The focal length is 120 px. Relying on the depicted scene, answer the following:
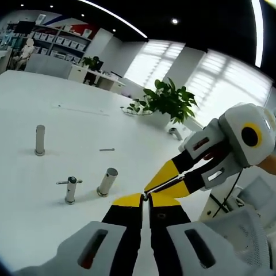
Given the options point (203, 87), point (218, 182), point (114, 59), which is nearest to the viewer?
point (218, 182)

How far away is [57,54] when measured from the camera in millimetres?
2899

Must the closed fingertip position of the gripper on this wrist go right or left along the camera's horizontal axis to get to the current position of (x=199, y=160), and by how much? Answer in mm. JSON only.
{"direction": "right", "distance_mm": 68}

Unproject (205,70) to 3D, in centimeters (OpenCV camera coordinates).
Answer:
(144.8, -148.7, 208.2)

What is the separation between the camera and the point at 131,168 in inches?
13.16

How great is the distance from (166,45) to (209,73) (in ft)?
5.773

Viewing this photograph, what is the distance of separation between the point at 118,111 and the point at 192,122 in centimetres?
198.9

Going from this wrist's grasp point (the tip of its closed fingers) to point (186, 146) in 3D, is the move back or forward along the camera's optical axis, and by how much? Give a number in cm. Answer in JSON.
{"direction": "forward", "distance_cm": 2.3}

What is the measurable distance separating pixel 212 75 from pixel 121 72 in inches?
127.75

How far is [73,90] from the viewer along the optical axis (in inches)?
25.47

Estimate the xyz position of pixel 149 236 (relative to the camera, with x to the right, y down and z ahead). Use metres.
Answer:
(0.019, 0.185, 0.173)

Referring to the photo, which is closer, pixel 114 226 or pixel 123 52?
pixel 114 226

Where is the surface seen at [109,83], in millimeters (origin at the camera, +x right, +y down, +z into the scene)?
(-802, -1510, 3091)

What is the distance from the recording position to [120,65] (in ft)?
13.634

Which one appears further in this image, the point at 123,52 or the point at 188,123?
the point at 123,52

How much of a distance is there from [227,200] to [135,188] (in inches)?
59.35

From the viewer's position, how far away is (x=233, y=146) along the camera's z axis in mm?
120

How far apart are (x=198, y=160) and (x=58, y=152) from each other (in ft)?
0.925

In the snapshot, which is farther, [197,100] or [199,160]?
[197,100]

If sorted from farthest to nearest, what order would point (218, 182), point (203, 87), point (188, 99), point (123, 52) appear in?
point (123, 52)
point (203, 87)
point (188, 99)
point (218, 182)

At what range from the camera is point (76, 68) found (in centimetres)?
214.6

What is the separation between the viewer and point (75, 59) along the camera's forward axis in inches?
139.27

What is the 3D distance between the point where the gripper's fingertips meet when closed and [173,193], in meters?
0.035

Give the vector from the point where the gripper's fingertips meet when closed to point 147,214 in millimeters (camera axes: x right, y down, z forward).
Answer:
(11, 102, 107)

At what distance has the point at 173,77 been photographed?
258.8 centimetres

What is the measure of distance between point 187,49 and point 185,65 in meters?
0.555

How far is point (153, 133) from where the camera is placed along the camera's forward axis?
0.698 m
